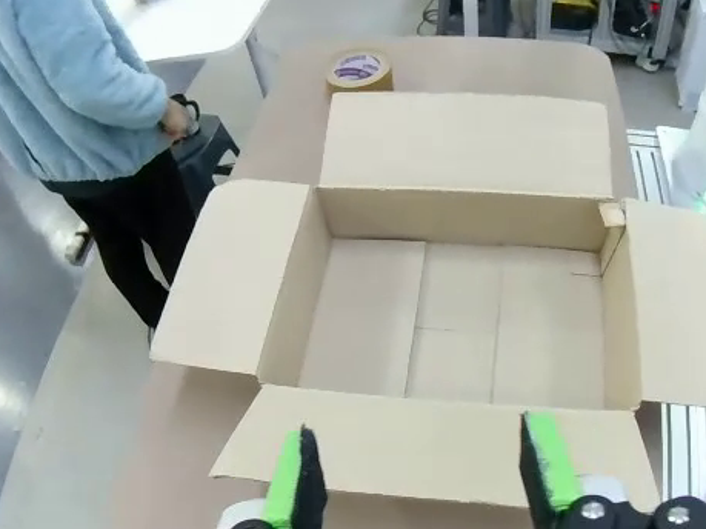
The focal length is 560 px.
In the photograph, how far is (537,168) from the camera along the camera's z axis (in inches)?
24.22

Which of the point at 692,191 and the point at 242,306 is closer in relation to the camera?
the point at 242,306

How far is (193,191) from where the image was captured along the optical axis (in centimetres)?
167.9

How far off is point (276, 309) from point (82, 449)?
4.510ft

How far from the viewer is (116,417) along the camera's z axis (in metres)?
1.60

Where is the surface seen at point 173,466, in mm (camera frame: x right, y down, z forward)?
(-206, 226, 580)

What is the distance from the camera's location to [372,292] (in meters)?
0.67

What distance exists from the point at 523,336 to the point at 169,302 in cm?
39.0

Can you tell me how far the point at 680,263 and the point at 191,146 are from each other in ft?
4.77

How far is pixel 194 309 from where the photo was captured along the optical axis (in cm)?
55.9

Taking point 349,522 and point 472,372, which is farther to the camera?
point 472,372

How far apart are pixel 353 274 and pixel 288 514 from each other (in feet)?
1.92

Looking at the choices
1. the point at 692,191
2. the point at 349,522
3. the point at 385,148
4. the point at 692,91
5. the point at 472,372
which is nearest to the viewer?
the point at 349,522

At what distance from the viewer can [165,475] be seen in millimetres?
575

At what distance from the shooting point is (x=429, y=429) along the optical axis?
1.506ft

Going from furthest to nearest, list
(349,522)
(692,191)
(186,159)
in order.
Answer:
(186,159)
(692,191)
(349,522)

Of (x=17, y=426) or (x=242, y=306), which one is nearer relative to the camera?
(x=242, y=306)

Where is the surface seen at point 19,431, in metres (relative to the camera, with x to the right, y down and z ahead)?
(-1.162, 0.560, 1.627)

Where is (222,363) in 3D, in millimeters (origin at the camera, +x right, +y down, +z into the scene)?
(-126, 94, 520)

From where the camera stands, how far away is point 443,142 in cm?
65.3

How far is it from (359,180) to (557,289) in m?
0.27

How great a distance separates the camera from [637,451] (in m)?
0.41

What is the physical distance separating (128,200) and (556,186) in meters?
0.87
